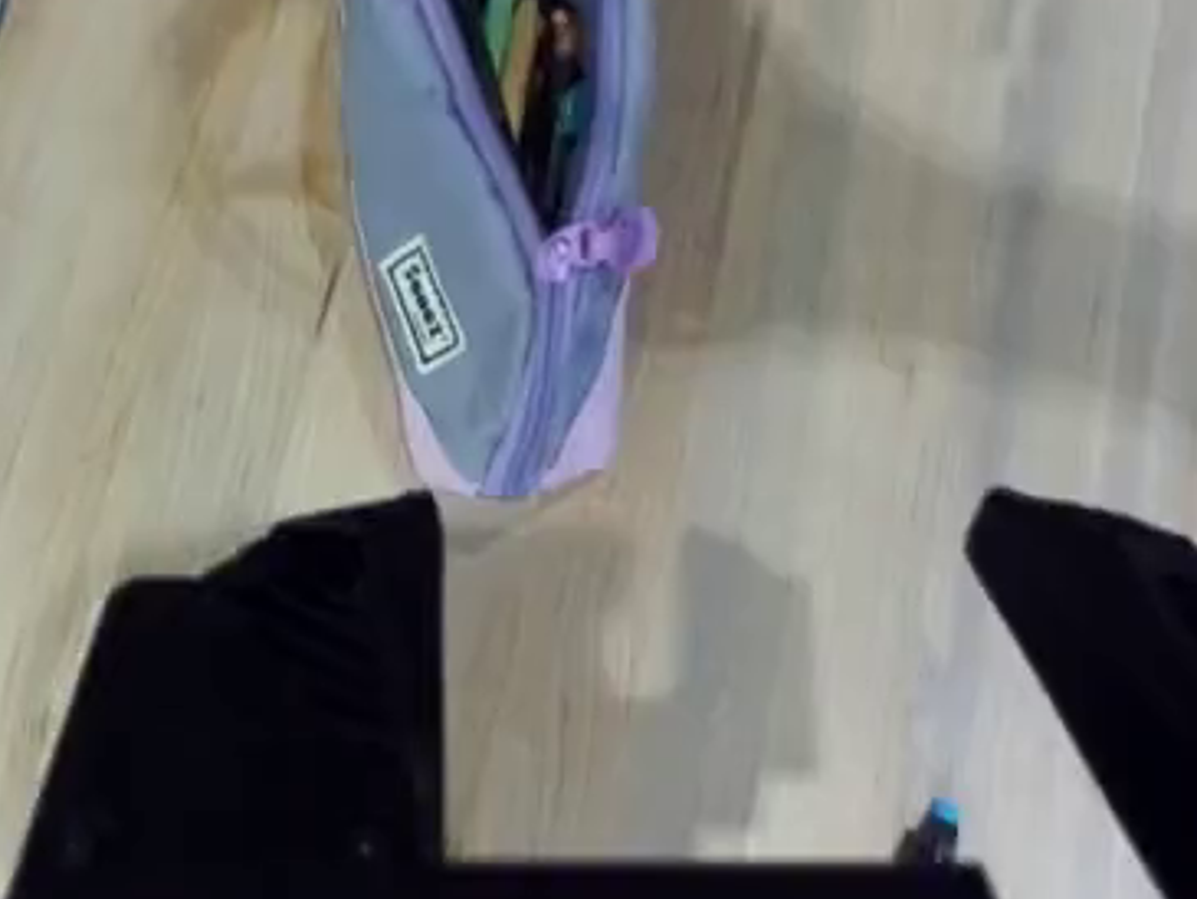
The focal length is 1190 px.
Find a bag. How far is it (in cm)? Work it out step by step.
Location: (480, 205)
Edge pixels: (349, 168), (637, 168)
Size in pixels = 637 - 349 = 288 px
True size ≈ 9.2 cm
Depth = focal length · true size / size in pixels = 1190 · 9.2 / 288 = 38.0 cm
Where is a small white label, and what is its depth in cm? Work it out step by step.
Location: (421, 303)
Edge pixels: (397, 246), (442, 362)
Size in pixels = √((442 - 397)² + (362 - 246)²) = 124 px
True size ≈ 4.0 cm
Depth = focal length · true size / size in pixels = 1190 · 4.0 / 124 = 38.4 cm
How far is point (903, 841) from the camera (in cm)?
40.1
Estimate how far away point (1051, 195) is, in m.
0.445
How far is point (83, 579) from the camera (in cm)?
41.2
